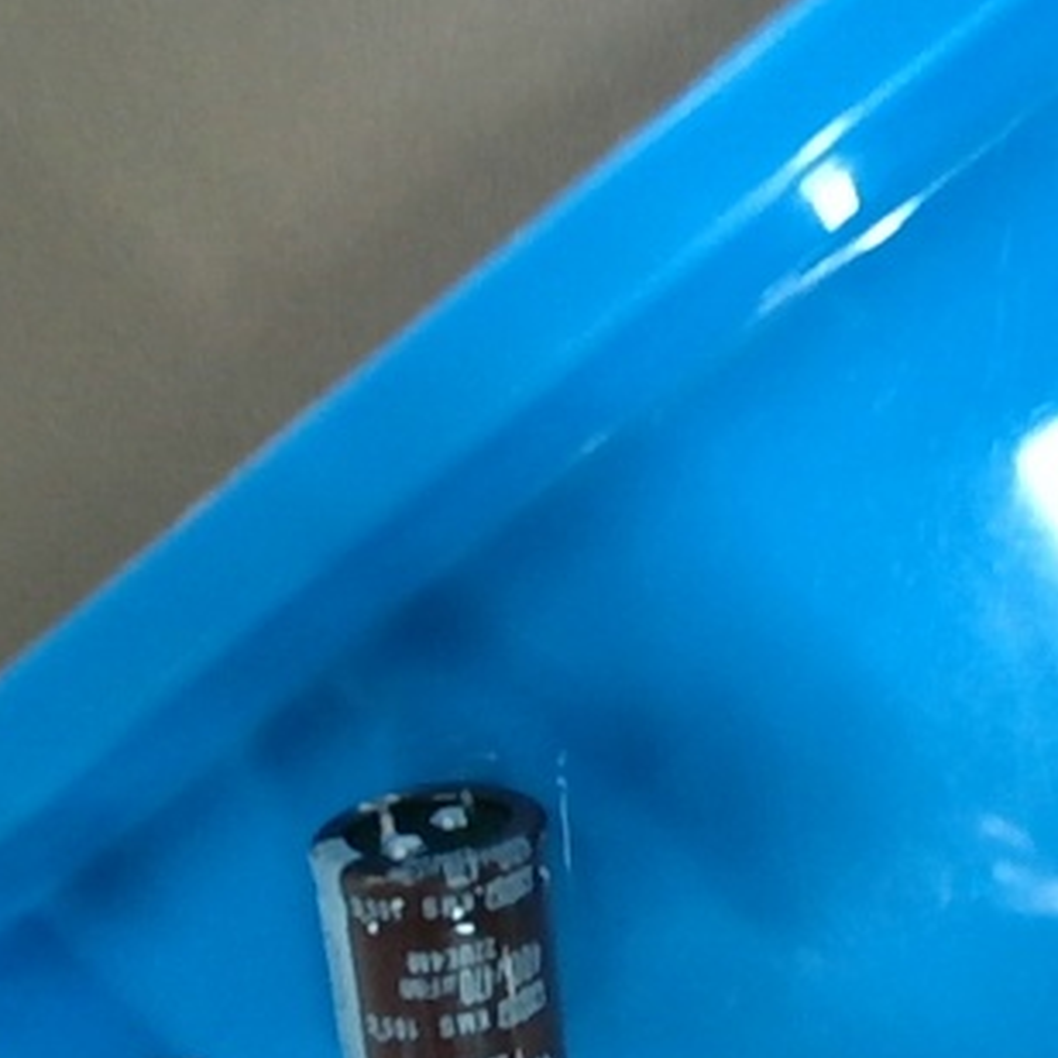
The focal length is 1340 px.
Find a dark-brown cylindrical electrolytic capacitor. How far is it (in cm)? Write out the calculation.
Location: (427, 870)
Opposite edges: (339, 1000), (554, 981)
Size in pixels = sqrt((554 - 339)^2 + (1000 - 981)^2) = 216 px
Real size ≈ 2.7 cm
Depth = focal length * real size / size in pixels = 1340 * 2.7 / 216 = 16.8 cm
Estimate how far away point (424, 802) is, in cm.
17.9
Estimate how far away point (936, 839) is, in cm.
18.7
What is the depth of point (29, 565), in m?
0.179
